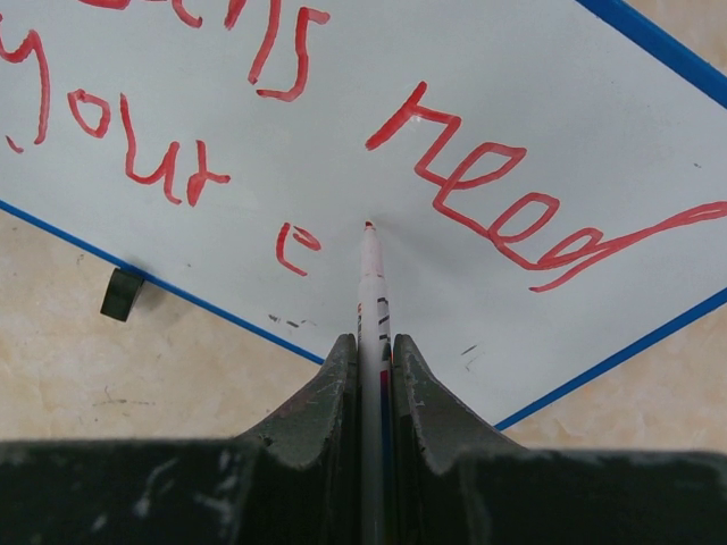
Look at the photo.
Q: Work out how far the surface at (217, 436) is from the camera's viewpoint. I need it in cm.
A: Approx. 29.5 cm.
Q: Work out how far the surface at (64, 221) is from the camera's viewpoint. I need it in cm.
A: Approx. 24.6 cm.
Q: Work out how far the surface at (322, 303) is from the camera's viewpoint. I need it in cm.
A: Approx. 24.0 cm.
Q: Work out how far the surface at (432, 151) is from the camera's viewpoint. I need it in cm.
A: Approx. 16.5 cm.
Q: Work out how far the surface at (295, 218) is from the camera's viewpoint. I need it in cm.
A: Approx. 20.5 cm.
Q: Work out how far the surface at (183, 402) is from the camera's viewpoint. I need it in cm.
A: Approx. 29.0 cm.
